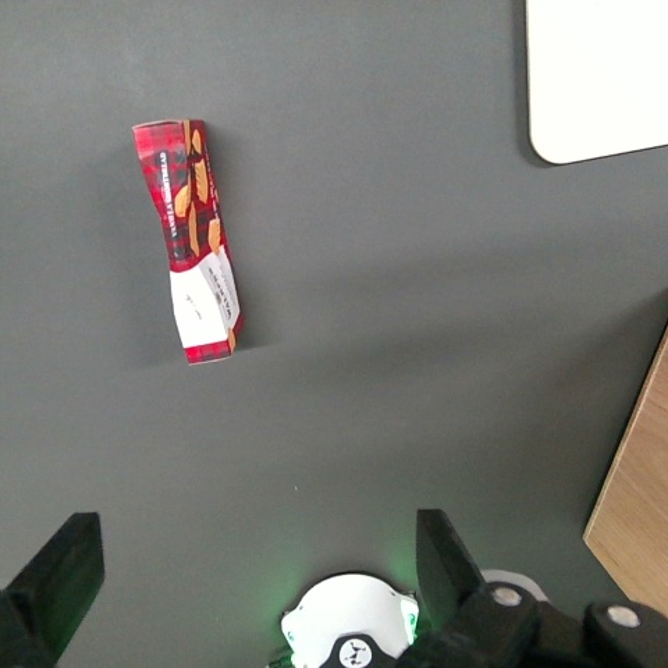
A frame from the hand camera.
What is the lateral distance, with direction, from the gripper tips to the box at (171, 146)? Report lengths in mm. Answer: 86 mm left
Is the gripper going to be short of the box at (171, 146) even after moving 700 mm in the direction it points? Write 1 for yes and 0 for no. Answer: 0
